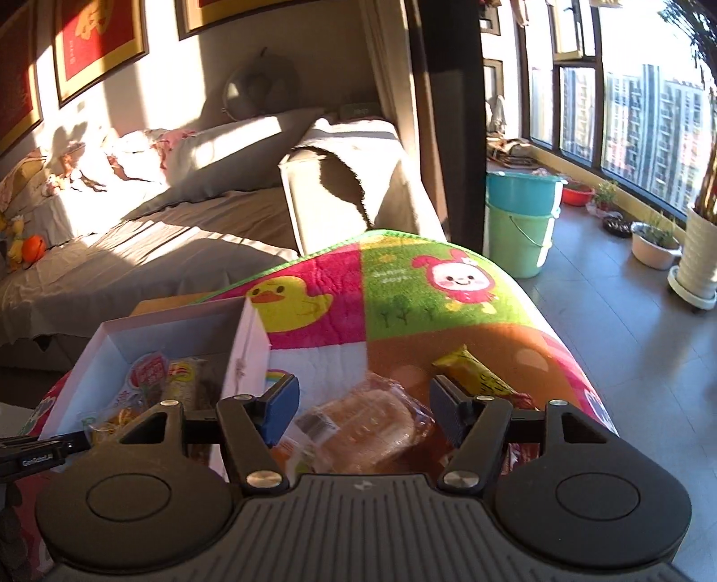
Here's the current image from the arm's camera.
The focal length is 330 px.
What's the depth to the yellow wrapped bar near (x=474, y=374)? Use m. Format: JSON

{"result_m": 0.260}

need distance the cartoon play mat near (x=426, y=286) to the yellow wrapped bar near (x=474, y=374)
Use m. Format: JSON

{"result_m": 0.154}

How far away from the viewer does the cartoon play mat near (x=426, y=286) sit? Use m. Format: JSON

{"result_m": 0.391}

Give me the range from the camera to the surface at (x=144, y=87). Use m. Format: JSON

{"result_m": 1.117}

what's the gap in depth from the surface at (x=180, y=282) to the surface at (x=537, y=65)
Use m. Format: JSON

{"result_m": 1.704}

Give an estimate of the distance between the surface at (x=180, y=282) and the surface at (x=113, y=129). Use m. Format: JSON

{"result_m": 1.292}

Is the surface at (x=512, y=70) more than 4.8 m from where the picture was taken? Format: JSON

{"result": false}

